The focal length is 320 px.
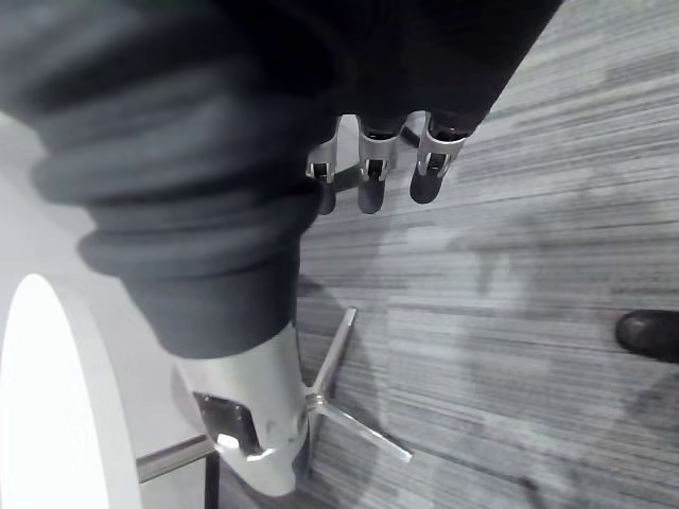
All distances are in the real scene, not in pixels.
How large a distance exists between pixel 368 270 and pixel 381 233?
0.091 metres

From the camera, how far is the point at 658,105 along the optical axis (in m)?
0.468

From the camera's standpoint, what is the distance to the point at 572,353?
1.670ft

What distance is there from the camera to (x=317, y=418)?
2.707ft

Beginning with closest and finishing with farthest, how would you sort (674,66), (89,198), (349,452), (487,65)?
(89,198) → (487,65) → (674,66) → (349,452)

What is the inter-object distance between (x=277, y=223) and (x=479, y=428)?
2.191ft

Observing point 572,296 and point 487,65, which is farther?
point 572,296

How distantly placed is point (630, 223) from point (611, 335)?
0.171 meters

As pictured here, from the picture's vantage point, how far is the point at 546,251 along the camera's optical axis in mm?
539

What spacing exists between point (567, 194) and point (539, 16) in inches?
23.00

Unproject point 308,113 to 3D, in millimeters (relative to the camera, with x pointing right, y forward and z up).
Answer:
(-4, 53, 24)

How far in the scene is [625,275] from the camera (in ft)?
1.572

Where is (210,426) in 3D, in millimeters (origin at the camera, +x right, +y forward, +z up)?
(-27, 73, -37)

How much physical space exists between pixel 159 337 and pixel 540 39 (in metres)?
0.767

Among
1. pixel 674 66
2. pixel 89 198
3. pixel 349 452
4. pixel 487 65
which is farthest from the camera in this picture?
pixel 349 452

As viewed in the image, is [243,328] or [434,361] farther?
[434,361]

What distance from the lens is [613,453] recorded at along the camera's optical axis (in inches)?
18.44

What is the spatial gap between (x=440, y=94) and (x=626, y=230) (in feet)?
1.914

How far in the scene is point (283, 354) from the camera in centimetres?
7.0

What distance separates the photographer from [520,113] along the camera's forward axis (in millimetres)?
578

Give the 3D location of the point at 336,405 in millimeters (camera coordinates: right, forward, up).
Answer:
(15, 785, -347)

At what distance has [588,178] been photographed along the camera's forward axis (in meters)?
0.513

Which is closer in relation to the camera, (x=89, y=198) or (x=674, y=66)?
(x=89, y=198)
